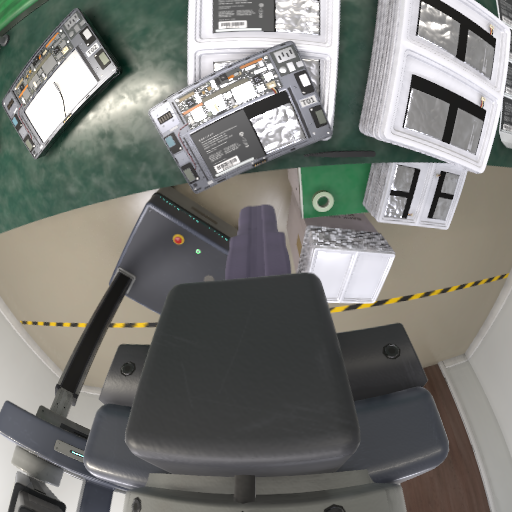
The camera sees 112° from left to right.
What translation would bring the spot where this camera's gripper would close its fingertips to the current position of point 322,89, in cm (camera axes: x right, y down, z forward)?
(9.8, -22.5, 16.4)

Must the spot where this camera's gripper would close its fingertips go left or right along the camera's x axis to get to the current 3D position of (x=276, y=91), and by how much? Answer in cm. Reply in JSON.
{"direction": "right", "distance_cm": 2.8}

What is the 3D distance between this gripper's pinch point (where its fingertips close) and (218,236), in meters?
0.964

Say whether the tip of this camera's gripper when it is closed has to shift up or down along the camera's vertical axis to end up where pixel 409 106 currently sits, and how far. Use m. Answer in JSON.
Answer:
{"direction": "up", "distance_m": 0.177}

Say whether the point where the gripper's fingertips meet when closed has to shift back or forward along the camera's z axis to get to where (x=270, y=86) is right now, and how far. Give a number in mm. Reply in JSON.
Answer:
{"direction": "forward", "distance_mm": 146}

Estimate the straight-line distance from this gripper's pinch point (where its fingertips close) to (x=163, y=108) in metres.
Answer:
0.291

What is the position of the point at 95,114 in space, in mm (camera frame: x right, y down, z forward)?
(-271, -239, 341)

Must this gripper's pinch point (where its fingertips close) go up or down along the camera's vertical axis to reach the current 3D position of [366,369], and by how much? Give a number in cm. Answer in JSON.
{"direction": "down", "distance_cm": 5.1}

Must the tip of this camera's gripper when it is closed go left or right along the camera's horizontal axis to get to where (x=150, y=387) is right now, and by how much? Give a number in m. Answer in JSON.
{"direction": "left", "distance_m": 0.017}

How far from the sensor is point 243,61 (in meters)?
0.299

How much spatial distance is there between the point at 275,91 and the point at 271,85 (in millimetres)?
12

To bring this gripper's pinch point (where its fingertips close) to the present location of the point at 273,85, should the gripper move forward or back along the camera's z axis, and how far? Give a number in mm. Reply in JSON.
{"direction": "forward", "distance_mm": 145}

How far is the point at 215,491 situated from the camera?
0.028 m

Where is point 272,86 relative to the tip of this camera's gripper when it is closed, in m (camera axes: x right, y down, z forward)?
(0.022, -0.211, 0.146)

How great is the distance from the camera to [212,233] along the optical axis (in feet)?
3.610

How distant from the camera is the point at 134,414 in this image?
0.029 metres

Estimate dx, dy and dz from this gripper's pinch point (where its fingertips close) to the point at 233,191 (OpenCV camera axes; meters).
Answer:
(-0.107, -0.278, 1.036)

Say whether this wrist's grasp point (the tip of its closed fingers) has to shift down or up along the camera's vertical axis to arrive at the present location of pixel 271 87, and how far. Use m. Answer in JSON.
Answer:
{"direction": "up", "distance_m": 0.210}
